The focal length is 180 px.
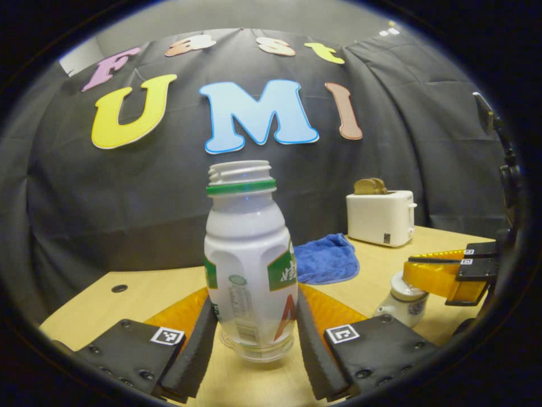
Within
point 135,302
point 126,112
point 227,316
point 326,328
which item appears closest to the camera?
point 326,328

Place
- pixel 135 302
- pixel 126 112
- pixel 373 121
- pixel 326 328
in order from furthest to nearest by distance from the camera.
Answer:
pixel 373 121, pixel 126 112, pixel 135 302, pixel 326 328

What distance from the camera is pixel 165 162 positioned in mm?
435

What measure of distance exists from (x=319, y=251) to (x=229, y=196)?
1.371ft

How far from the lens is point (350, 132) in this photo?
0.61m

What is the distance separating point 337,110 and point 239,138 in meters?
0.42

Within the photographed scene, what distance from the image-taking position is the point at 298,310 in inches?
4.04

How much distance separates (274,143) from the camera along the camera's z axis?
0.52m

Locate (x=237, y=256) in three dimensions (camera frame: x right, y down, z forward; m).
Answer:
(-0.016, 0.029, 0.082)

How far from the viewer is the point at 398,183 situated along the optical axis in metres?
0.71

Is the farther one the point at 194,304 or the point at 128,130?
the point at 128,130

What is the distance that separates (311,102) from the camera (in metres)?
0.56

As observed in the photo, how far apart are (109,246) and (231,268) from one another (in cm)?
60.1

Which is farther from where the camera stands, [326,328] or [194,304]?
[194,304]

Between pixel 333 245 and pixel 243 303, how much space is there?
429mm

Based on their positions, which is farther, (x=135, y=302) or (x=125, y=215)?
(x=125, y=215)

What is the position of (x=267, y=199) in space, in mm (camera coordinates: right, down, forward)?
(-2, -3, 95)

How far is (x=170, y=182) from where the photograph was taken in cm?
44.4

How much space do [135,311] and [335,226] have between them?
26.15 inches

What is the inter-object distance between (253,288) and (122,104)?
709mm

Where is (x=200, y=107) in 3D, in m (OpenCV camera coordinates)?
(-0.205, -0.336, 0.449)

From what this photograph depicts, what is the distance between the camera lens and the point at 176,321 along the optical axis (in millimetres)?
74

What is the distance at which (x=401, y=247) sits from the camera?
44.7 centimetres
